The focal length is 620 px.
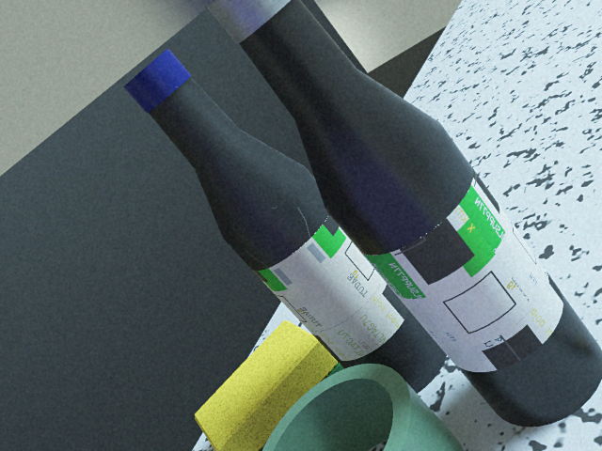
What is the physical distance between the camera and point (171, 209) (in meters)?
0.849

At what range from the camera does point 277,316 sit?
0.561m

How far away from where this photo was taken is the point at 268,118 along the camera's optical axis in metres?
1.028

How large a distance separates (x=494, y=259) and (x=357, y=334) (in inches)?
4.35

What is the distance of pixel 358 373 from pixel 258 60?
0.171m

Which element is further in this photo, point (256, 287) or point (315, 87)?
point (256, 287)

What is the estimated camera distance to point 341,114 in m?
0.233

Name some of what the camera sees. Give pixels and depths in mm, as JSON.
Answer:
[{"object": "bottle", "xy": [423, 220], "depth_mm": 238}]

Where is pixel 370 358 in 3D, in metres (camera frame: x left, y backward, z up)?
(-0.039, -0.346, -0.075)

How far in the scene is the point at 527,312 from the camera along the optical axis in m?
0.258

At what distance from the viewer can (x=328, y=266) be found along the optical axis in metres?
0.324

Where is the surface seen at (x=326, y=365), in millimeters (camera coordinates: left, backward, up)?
(-18, -418, -95)

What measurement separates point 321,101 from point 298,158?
82.1 cm

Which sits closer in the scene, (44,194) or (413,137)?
(413,137)

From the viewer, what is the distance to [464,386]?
1.098 ft

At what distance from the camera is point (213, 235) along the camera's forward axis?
2.906 ft
